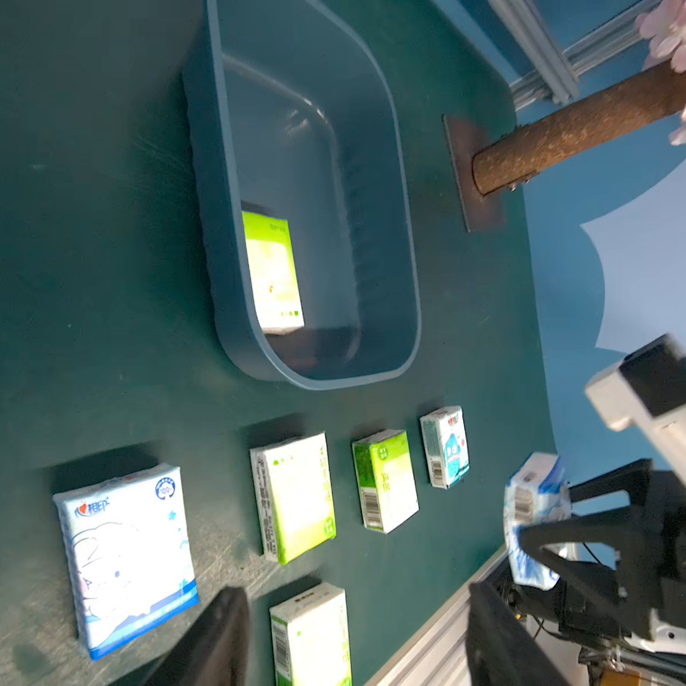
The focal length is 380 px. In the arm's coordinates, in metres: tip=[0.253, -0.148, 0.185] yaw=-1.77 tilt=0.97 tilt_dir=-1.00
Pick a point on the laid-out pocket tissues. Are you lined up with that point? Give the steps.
Laid-out pocket tissues: pixel (125, 553)
Where the gripper would land, going straight down: (152, 508)
Error right in the picture ≈ -0.011 m
Error up in the picture ≈ -0.018 m
Picture right, in the arm's axes = (cos(yaw), sin(yaw)) = (cos(-1.77), sin(-1.77)) = (-0.198, -0.980)
Picture up, in the arm's axes = (-sin(yaw), cos(yaw)) = (0.980, -0.198)
Move = error right * picture right + error up * picture up = -0.011 * (-0.198, -0.980) + (-0.018) * (0.980, -0.198) = (-0.015, 0.014) m
Goal = tip + move = (0.253, -0.148) + (-0.015, 0.014) = (0.238, -0.134) m
Length of the move = sqrt((-0.015)^2 + 0.014^2) = 0.021 m
Lined up (within 0.02 m)? 0.021 >= 0.02, so no
